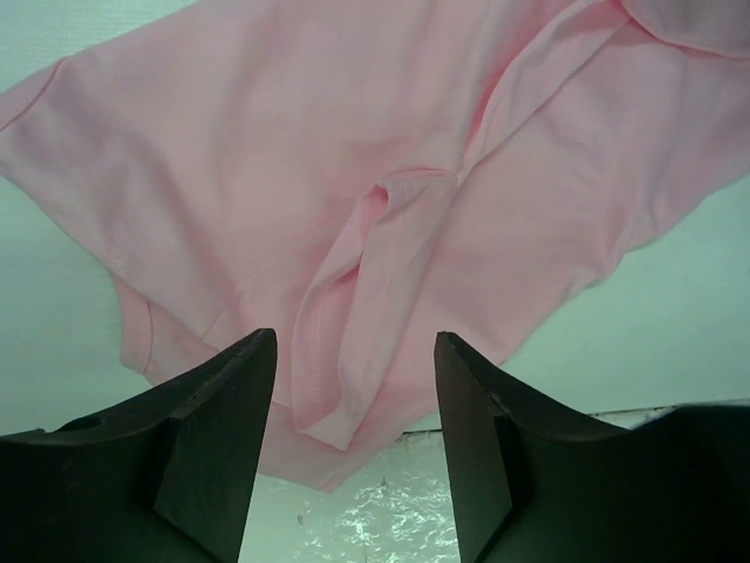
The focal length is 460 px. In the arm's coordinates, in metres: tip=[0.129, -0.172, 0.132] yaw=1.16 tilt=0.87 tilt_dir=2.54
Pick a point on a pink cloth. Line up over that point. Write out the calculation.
Pink cloth: pixel (360, 178)
Where the gripper would land: (316, 310)
Offset right in the image ≈ 0.025 m
Offset up in the image ≈ 0.076 m
Image right, in the arm's axes = (cos(yaw), sin(yaw)) = (cos(1.16), sin(1.16)) = (0.399, 0.917)
Image up, in the arm's axes = (-sin(yaw), cos(yaw)) = (-0.917, 0.399)
Move = offset right · image right + offset up · image up = 0.025 · (0.399, 0.917) + 0.076 · (-0.917, 0.399) = (-0.060, 0.053) m
Goal = tip + move = (0.129, -0.172) + (-0.060, 0.053) = (0.069, -0.119) m
Distance to move = √((-0.060)² + 0.053²) = 0.080 m
Already lined up (within 0.02 m)? 0.080 ≥ 0.02, so no
